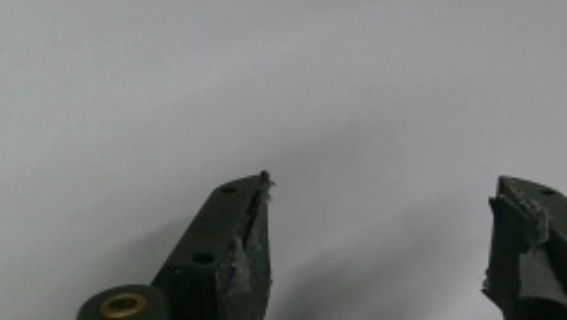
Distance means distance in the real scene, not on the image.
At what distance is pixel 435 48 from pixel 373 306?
0.090 meters

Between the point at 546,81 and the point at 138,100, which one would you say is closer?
the point at 138,100

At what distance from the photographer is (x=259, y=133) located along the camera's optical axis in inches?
5.71

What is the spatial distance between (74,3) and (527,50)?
146mm

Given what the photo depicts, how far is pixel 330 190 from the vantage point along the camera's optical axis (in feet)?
0.454

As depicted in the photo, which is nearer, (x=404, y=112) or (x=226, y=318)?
(x=226, y=318)

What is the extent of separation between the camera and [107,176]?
0.441ft

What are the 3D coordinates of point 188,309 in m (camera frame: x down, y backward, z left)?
(0.021, -0.073, 0.013)

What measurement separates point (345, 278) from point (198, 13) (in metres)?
0.093

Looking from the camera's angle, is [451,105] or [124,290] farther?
[451,105]

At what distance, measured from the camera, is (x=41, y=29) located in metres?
0.155

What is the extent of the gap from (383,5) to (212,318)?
0.440 ft

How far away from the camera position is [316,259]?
128 mm

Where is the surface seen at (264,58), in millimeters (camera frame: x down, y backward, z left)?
(-30, -159, 5)

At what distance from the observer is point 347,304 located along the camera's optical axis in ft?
0.404

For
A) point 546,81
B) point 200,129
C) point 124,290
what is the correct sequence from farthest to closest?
point 546,81 → point 200,129 → point 124,290

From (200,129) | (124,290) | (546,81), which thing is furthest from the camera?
(546,81)

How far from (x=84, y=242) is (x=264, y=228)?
52 mm

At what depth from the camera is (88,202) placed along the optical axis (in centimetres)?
13.0

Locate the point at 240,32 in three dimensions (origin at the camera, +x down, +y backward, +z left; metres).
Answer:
(-0.039, -0.163, 0.013)

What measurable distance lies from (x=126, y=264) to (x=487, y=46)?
133 millimetres

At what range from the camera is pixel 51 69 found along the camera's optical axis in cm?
14.9

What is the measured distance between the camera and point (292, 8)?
170 millimetres
